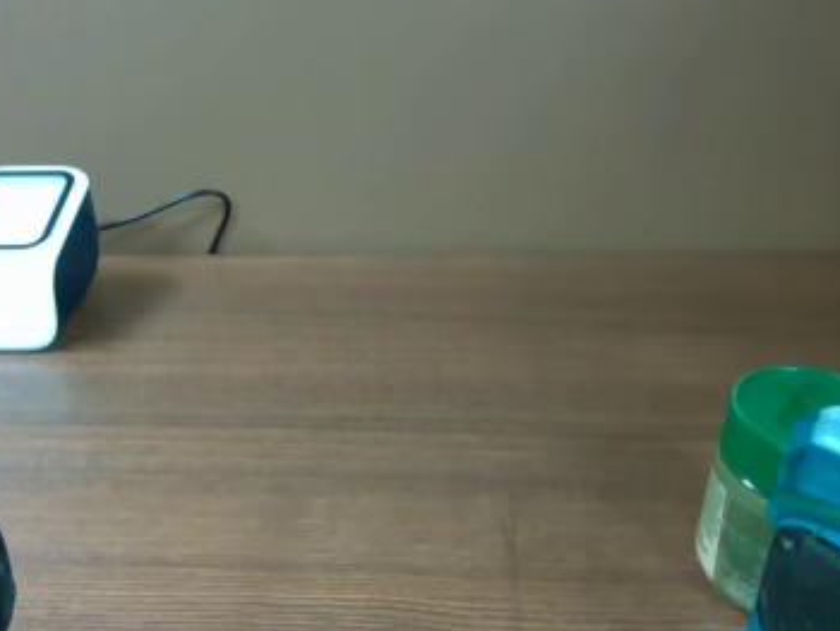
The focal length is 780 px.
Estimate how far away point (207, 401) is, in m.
0.450
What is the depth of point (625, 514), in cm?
36.4
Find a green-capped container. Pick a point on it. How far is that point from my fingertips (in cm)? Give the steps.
Where the fingertips would meet: pixel (384, 563), depth: about 9.5 cm
Green-capped container: pixel (781, 394), depth: about 30.4 cm
Ahead = object depth - fingertip depth = 30.4 - 9.5 = 20.9 cm
Right of the fingertips: about 15.5 cm
Down from the fingertips: about 1.1 cm
Straight-line distance = sqrt(ahead^2 + right^2 + down^2) = sqrt(20.9^2 + 15.5^2 + 1.1^2) = 26.0 cm
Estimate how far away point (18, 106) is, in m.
0.596
